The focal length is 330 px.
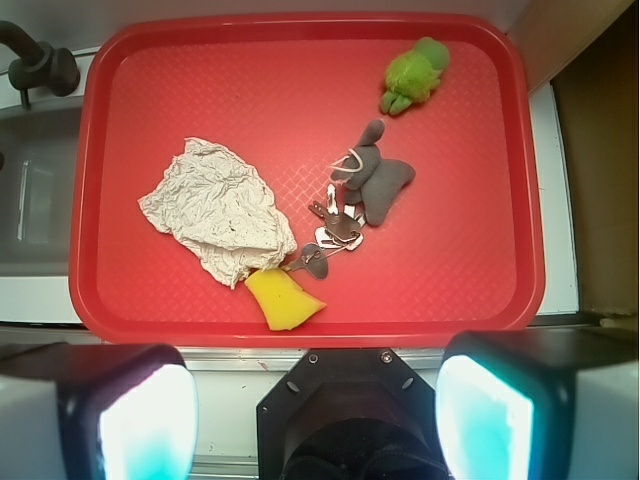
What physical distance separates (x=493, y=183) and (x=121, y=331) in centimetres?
35.5

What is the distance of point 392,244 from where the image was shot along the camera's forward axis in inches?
11.33

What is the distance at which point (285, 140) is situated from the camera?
0.983 feet

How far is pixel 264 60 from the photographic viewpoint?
0.308 meters

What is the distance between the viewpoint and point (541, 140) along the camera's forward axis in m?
0.306

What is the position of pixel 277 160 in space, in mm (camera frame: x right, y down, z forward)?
(-24, -76, 298)

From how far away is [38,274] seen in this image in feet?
1.001

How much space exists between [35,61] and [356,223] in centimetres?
34.4

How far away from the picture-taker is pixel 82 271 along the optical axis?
11.13 inches

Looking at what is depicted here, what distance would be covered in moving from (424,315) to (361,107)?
19.6 cm

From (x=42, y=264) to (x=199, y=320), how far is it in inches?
6.80

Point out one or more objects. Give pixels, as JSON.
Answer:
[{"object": "black angular plastic mount", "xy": [350, 395]}]

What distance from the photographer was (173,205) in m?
0.285

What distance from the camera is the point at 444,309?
0.922ft

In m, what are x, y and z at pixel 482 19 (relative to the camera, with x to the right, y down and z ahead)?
(0.171, -0.216, 0.295)
